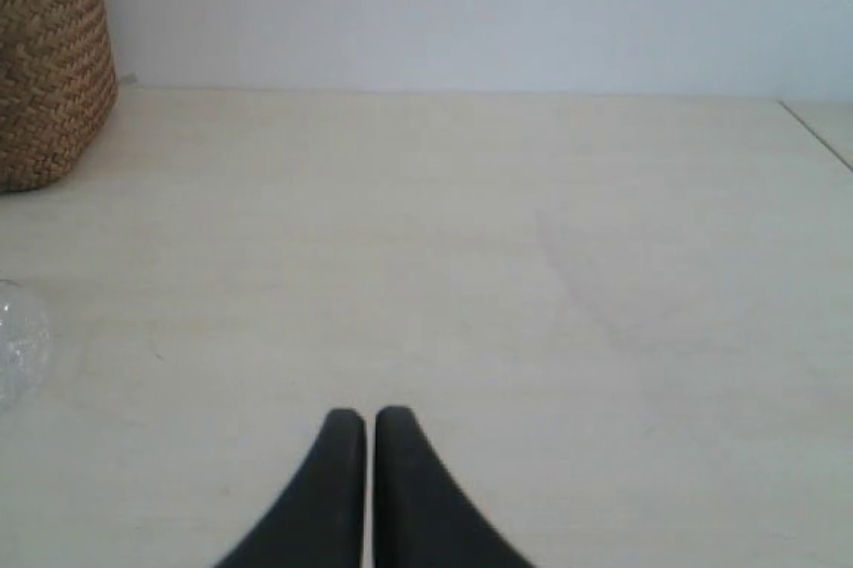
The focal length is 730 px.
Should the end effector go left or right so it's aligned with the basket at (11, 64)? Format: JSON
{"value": "left"}
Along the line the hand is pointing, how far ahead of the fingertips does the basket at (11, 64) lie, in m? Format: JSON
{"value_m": 0.371}
